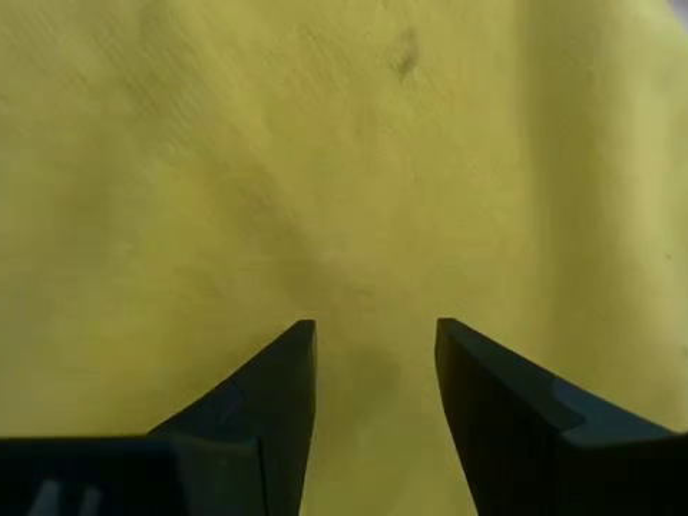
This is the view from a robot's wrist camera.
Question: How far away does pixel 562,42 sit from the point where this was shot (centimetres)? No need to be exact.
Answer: about 14 cm

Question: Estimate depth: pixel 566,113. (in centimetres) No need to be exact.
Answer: about 14 cm

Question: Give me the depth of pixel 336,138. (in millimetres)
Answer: about 122 mm

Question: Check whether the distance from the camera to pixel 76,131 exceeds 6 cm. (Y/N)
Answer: Y

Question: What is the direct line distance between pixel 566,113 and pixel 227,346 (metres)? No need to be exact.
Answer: about 0.12 m

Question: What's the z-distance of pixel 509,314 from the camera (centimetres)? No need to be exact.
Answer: about 13 cm

